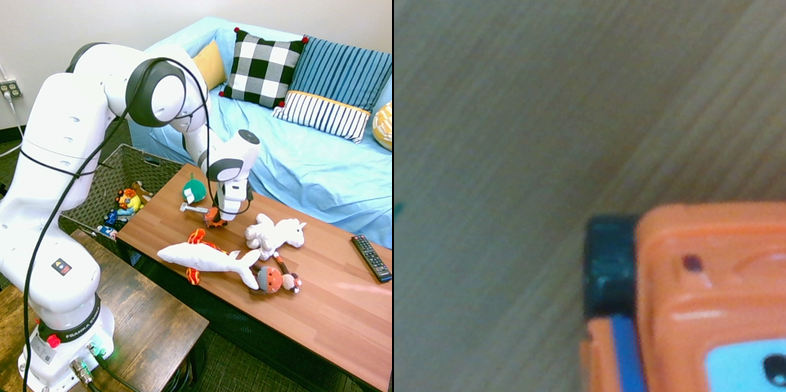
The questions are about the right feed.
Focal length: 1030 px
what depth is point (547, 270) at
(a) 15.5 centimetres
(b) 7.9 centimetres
(a)
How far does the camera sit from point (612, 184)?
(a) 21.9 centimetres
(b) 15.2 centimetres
(b)
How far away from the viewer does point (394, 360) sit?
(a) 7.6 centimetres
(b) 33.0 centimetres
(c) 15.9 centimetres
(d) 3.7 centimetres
(c)
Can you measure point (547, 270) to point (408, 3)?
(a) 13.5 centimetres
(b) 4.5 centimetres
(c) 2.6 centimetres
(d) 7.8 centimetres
(b)
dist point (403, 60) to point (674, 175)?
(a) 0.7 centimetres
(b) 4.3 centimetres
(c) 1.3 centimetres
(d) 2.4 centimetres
(b)
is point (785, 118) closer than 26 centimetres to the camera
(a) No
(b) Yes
(b)
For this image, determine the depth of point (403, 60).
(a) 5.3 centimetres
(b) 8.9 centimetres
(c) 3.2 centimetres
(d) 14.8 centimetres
(d)
